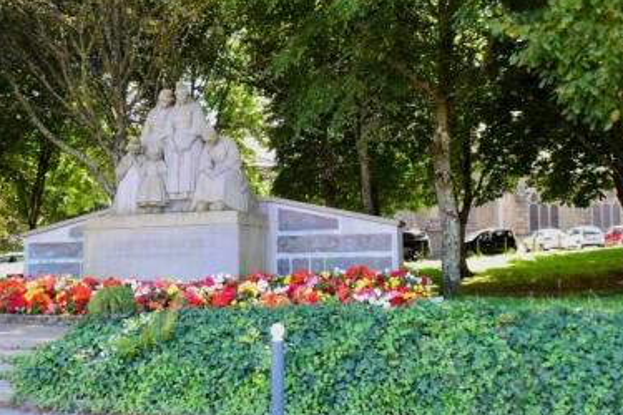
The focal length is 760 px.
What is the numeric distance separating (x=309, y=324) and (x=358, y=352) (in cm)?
64

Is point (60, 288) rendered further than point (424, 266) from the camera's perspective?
No

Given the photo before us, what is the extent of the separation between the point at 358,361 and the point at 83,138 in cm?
1926

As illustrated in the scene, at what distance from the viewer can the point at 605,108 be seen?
9801mm

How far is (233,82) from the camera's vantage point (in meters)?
22.4

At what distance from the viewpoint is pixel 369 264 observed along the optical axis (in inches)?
547

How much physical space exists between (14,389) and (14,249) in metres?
41.4

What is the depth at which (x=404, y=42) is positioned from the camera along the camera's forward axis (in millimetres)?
16881

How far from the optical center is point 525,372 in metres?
6.66

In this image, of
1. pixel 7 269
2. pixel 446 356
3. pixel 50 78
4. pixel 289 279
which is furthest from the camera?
pixel 7 269

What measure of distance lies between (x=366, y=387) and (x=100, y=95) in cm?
1419

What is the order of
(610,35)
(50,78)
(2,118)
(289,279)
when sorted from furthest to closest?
1. (2,118)
2. (50,78)
3. (289,279)
4. (610,35)

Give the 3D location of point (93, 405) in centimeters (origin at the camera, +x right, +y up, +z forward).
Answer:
(-224, -203, 783)

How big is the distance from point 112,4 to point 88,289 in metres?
8.03

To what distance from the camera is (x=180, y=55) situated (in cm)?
1933

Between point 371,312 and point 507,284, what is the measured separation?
15640mm

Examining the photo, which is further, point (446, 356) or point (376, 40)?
point (376, 40)

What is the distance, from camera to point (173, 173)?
45.4 ft

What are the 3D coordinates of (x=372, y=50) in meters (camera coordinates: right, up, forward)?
(1.35, 3.45, 16.48)

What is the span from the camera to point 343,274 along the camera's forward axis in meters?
12.5

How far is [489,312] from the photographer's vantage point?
7.36 m

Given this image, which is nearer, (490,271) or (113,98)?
(113,98)

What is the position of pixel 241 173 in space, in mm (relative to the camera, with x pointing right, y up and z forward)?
(-1267, 622, 13674)
